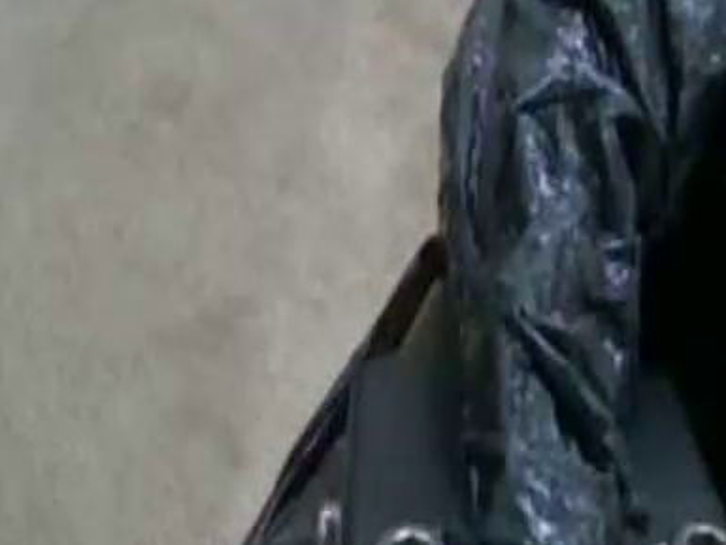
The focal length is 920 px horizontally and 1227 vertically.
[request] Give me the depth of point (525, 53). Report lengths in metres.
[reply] 0.116 metres
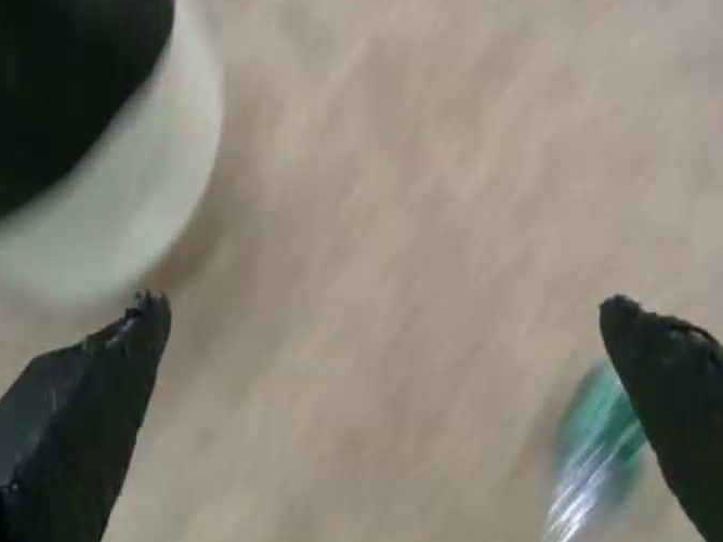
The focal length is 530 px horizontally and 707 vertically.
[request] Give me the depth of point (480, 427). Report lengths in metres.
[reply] 0.415 metres
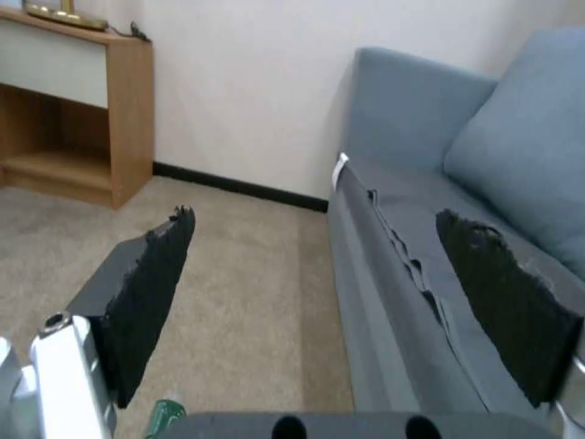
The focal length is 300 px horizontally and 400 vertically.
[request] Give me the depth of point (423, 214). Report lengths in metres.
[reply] 0.683 metres
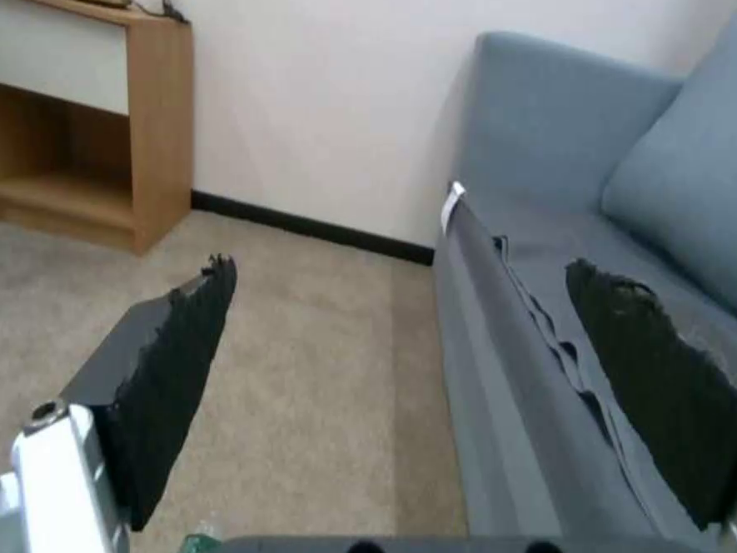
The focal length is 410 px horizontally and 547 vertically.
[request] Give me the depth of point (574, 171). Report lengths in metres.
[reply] 1.096 metres
